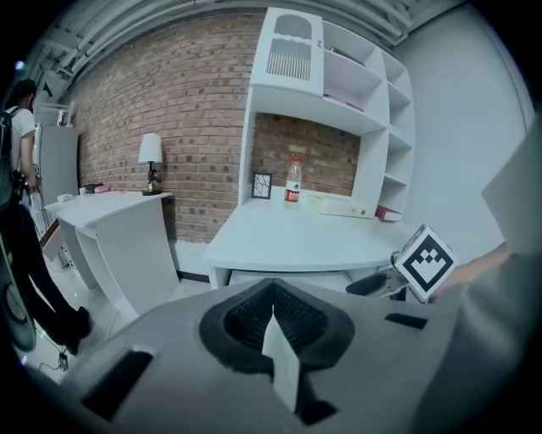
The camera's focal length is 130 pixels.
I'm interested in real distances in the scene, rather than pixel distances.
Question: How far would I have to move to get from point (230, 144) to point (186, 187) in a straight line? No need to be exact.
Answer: 418 mm

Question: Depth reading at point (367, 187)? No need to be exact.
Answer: 647 mm

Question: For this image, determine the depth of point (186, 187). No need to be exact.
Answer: 777 mm

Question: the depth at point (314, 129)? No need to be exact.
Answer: 714 mm

